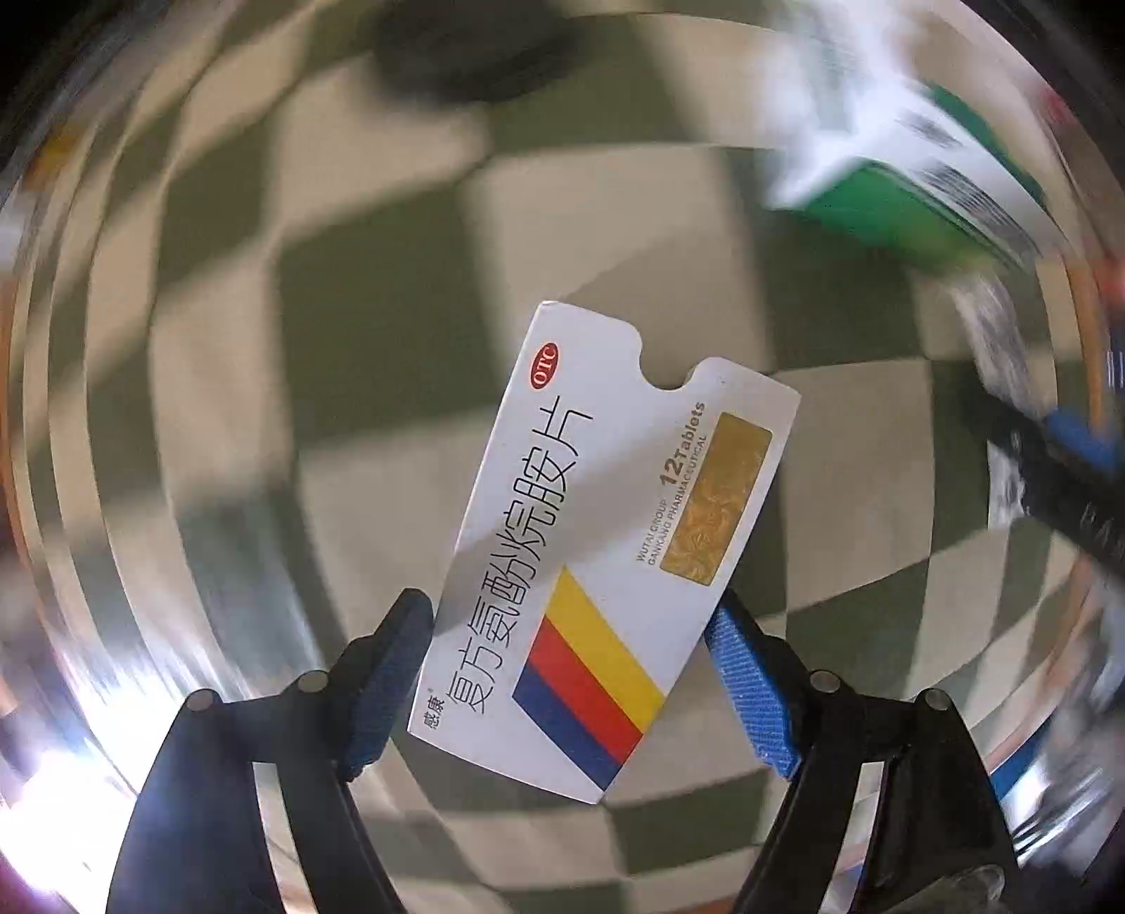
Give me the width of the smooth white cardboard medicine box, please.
6.8 centimeters.
